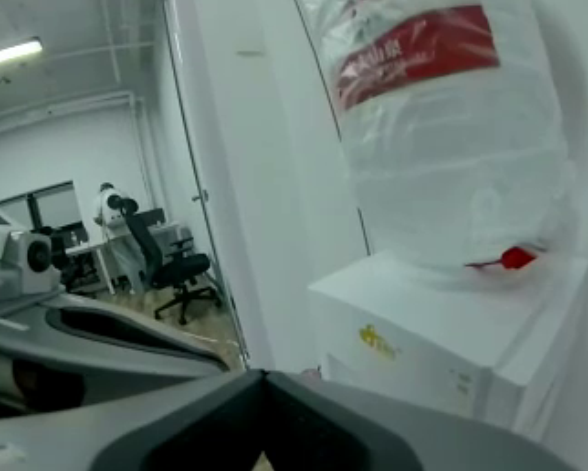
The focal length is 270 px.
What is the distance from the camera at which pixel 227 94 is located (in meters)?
0.760

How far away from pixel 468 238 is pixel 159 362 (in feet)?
0.896

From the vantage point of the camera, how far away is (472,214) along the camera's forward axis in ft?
0.763

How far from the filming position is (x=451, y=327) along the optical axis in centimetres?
22.7

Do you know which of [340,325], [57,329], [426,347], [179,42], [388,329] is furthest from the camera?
[179,42]

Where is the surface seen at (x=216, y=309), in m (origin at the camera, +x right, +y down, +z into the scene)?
(-0.709, 0.686, 2.423)

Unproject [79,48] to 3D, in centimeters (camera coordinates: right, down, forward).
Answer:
(-260.0, -236.8, 243.7)

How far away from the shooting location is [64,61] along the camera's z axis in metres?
2.473

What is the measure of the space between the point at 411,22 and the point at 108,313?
0.305m

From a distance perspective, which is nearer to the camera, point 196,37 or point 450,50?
point 450,50

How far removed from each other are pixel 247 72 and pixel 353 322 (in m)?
0.793

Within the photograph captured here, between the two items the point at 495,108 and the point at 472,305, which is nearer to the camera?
the point at 495,108

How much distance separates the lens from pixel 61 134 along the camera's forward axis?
316.1cm

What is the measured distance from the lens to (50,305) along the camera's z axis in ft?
0.348

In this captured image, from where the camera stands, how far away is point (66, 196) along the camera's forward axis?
330.7cm

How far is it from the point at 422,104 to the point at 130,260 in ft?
11.662

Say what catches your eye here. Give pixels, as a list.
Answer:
- glass door (41, 141)

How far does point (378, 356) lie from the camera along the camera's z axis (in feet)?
0.938
